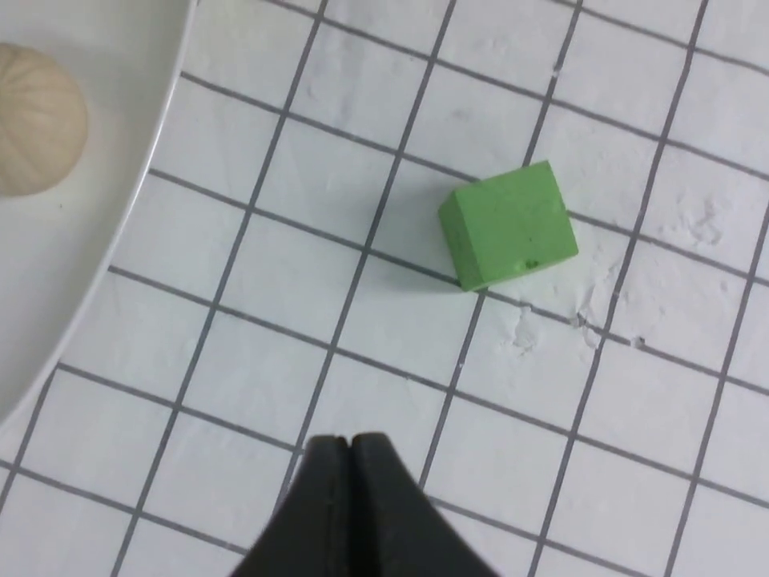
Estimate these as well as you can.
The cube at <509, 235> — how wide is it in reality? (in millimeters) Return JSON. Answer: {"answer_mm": 45}
